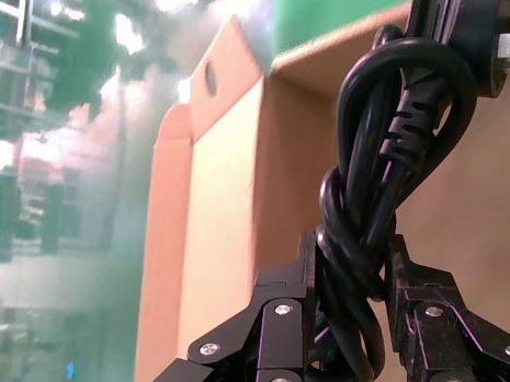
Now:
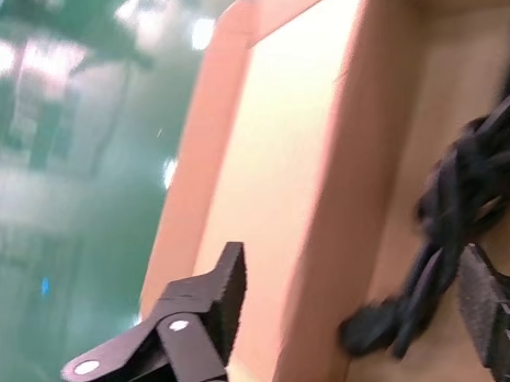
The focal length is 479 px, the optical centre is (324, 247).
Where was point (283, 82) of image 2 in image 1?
[216, 183]
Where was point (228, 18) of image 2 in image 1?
[168, 122]
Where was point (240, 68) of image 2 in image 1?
[186, 167]
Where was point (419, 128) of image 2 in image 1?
hidden
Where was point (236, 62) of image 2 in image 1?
[181, 162]
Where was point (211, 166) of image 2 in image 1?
[174, 264]
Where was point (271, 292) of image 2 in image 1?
out of view
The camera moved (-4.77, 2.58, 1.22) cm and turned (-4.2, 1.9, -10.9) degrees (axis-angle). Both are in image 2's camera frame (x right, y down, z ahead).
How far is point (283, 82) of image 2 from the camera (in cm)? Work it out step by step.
Match in image 1: (216, 183)
Lens distortion: small
Without the rotation = (216, 183) rotated by (4.2, -1.9, 10.9) degrees = (215, 125)
Disparity in x = 215 - 283 = -68 px
Pixels from centre = 215 - 324 = -109 px
Depth = (focal length * move right - pixels from centre * move ahead) / disparity = (479 * (-4.77) - (-109) * 1.22) / (-68) = (-2284.83 - (-132.98)) / (-68) = -2151.85 / (-68) = 31.6 cm
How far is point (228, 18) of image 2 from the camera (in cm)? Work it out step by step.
Match in image 1: (168, 122)
Lens distortion: small
Without the rotation = (168, 122) rotated by (4.2, -1.9, 10.9) degrees = (177, 52)
Disparity in x = 177 - 228 = -51 px
Pixels from centre = 177 - 324 = -147 px
Depth = (focal length * move right - pixels from centre * move ahead) / disparity = (479 * (-4.77) - (-147) * 1.22) / (-51) = (-2284.83 - (-179.34)) / (-51) = -2105.49 / (-51) = 41.3 cm
